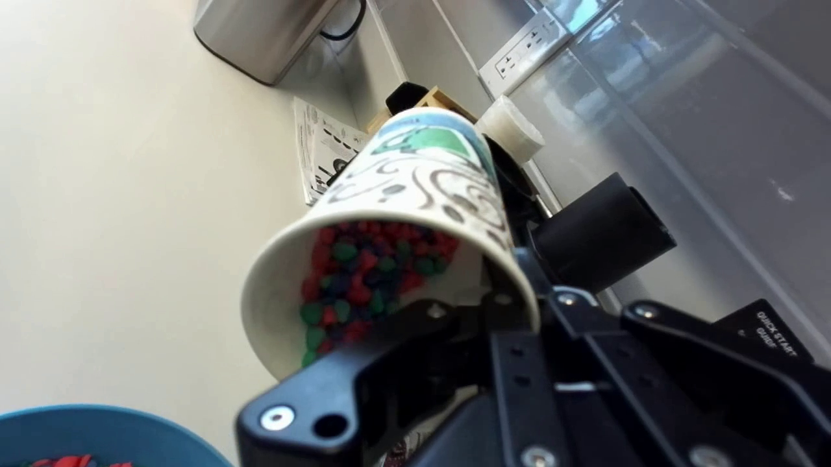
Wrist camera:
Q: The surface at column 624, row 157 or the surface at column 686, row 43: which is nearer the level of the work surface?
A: It's the surface at column 624, row 157.
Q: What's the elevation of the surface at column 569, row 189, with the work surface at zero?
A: Its height is 216 mm.
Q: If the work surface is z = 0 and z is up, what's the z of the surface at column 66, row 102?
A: Its height is 0 mm.
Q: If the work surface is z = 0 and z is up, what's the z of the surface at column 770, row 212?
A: It's 334 mm up.
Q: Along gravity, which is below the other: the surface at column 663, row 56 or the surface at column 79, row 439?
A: It's the surface at column 79, row 439.
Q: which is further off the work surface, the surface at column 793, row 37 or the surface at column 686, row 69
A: It's the surface at column 793, row 37.
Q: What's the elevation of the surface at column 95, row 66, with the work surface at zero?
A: It's 0 mm up.
